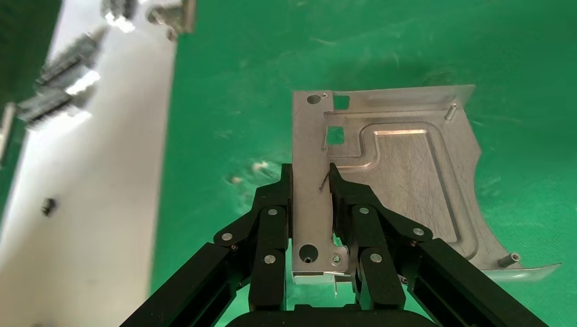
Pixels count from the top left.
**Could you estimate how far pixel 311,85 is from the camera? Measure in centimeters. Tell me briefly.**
The distance between the lens and pixel 311,85 is 27.3 cm.

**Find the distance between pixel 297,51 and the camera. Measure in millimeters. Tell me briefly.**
Seen from the camera, pixel 297,51 lies at a depth of 290 mm.

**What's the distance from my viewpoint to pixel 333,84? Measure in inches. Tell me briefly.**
The range from the camera to pixel 333,84 is 10.5 in.

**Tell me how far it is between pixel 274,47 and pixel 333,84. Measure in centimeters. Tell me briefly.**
As the crow flies, pixel 274,47 to pixel 333,84 is 8.0 cm.

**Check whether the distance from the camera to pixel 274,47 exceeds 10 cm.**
Yes

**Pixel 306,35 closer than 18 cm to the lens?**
No

